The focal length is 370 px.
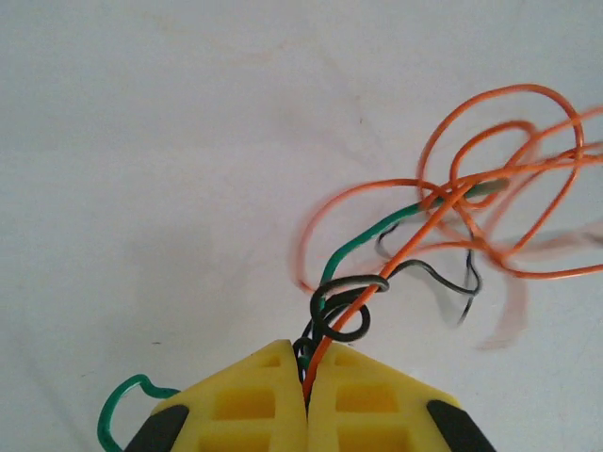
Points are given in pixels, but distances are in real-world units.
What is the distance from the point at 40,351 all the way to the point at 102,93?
9.8 cm

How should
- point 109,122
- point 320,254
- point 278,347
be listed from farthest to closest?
1. point 320,254
2. point 109,122
3. point 278,347

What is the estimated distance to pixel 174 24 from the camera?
154 mm

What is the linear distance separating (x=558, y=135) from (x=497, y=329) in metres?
0.124

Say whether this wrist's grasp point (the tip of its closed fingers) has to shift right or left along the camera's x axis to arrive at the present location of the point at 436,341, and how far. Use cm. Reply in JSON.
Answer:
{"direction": "right", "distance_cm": 6.6}

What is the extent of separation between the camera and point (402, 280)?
0.180 m

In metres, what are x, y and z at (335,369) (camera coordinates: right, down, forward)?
(0.007, 0.030, 0.077)

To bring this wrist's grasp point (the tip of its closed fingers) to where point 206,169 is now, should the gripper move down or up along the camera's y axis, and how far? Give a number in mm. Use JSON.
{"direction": "up", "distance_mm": 58}

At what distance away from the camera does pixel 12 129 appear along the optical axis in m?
0.132

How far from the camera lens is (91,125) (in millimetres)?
141

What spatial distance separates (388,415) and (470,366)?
0.506 ft

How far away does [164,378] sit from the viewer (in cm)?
14.3

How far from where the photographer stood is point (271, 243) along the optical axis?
160mm

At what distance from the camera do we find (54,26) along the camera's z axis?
0.139m

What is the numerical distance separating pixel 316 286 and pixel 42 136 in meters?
0.122

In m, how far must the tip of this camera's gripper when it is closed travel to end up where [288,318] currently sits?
0.067

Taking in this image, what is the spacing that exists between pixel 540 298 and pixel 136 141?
223mm

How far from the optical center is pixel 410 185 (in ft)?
0.609

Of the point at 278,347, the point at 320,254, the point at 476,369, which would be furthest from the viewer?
the point at 476,369

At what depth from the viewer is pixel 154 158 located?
0.484 ft

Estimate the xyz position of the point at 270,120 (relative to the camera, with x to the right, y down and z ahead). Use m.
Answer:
(-0.014, -0.047, 0.164)

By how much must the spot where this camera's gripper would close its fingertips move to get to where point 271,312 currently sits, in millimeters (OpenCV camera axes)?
(-14, 2, 65)

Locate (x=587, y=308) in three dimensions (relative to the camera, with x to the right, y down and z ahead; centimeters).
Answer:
(17.1, 5.0, 22.0)

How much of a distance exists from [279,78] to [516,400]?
0.207 metres

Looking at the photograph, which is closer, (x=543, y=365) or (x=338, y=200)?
(x=338, y=200)

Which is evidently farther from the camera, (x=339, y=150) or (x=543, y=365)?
(x=543, y=365)

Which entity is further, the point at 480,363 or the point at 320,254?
the point at 480,363
